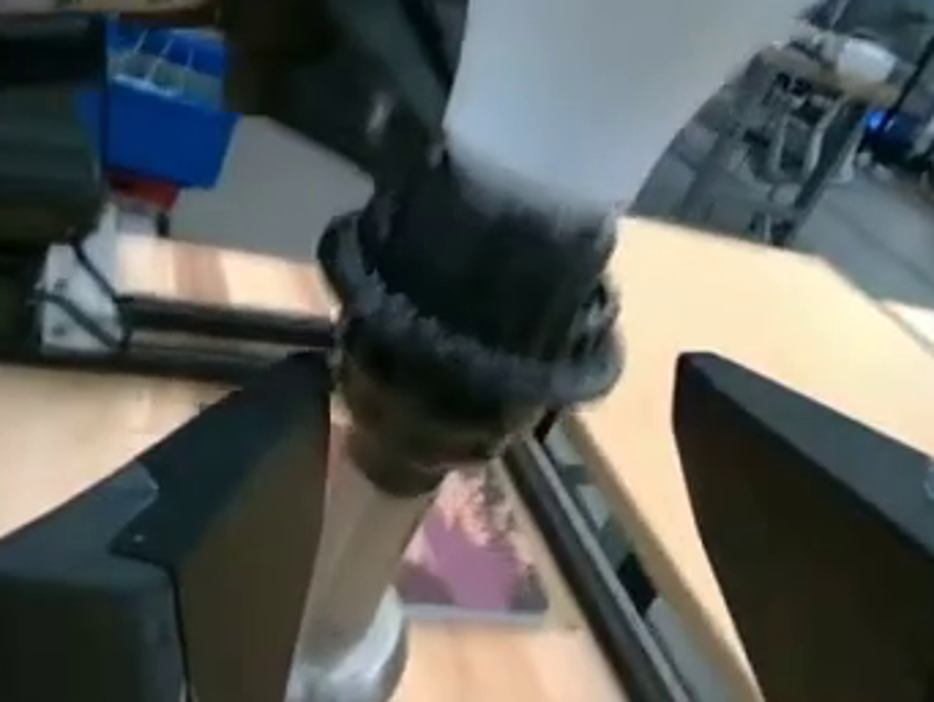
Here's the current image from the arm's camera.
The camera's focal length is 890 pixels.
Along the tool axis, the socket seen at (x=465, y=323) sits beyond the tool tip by 25mm.
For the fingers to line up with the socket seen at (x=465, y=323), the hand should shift 4mm to the left.
